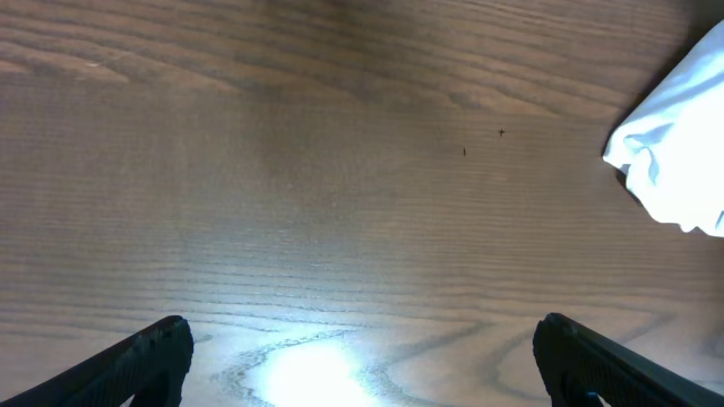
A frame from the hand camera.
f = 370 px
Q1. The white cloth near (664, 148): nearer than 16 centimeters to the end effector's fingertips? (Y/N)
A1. N

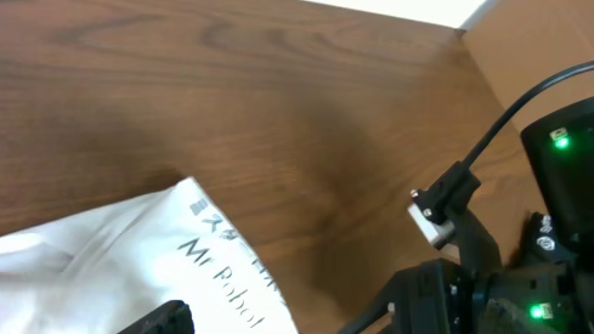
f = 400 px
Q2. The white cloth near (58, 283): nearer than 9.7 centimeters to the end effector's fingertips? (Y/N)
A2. N

